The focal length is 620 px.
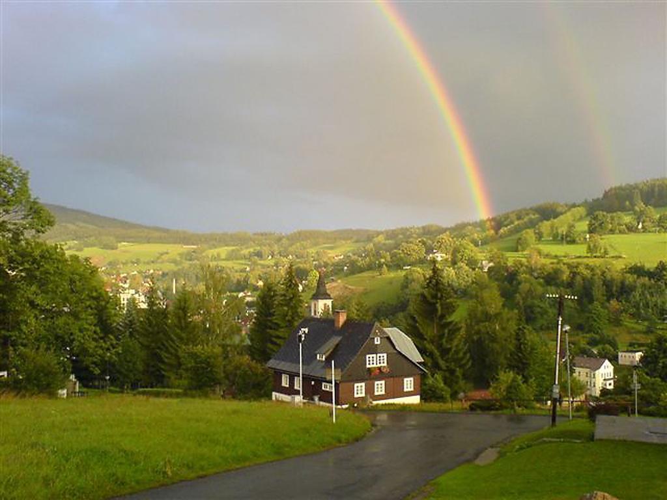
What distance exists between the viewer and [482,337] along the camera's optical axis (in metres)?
74.9

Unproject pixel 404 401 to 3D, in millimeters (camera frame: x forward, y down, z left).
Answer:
(53000, 12936, -6093)

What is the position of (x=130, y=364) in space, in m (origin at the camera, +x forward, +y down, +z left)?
(62.34, 11.49, 20.39)

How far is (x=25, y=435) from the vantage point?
21.5 m

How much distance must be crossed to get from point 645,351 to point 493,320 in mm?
18113

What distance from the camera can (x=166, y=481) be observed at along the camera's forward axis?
1984cm

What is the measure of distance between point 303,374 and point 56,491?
35982 mm

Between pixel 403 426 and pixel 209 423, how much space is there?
39.5 feet

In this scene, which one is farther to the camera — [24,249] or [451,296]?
[451,296]

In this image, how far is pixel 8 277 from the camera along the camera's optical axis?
39.3 metres

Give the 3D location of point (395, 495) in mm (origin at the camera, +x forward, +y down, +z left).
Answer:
(18688, 7386, -1874)

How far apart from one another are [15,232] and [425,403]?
3225cm

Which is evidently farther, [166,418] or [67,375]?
[67,375]

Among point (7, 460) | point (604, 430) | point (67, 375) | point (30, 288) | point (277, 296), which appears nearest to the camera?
point (7, 460)

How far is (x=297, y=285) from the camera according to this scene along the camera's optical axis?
228ft

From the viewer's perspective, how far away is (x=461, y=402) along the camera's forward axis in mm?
48969

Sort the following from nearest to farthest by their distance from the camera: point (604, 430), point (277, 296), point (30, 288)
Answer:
point (604, 430) → point (30, 288) → point (277, 296)

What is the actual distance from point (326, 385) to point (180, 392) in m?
11.7

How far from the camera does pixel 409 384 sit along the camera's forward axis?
53.7 metres

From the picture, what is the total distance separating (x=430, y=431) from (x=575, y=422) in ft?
23.2

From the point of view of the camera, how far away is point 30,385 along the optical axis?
119 feet

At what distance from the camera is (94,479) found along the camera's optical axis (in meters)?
18.3

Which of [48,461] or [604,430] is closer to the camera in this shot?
[48,461]
